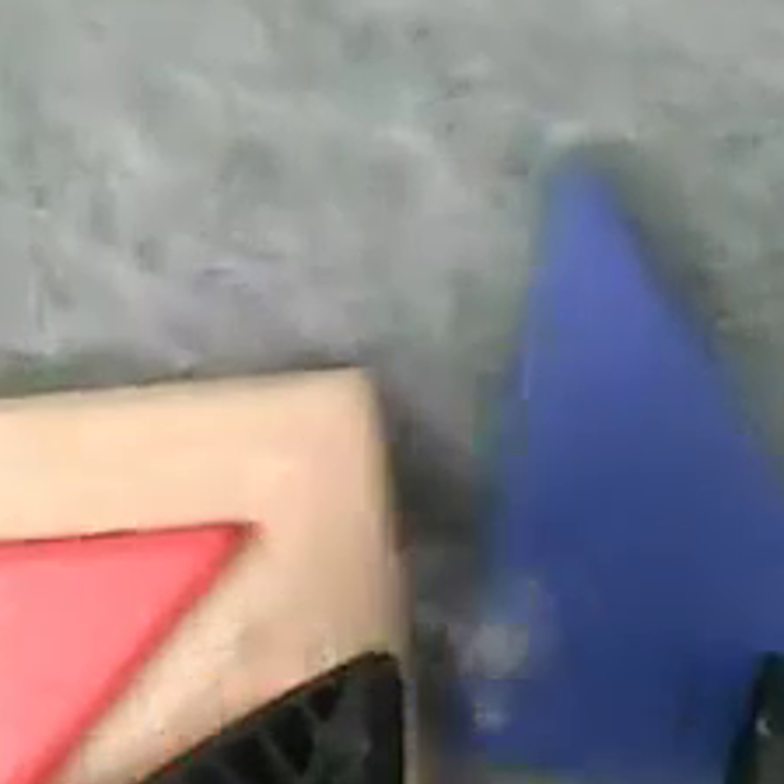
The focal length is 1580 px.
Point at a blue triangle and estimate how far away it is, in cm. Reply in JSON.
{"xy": [656, 551], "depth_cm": 13.1}
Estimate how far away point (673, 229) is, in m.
0.131
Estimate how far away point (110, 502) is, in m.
0.128
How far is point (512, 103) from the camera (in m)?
0.130
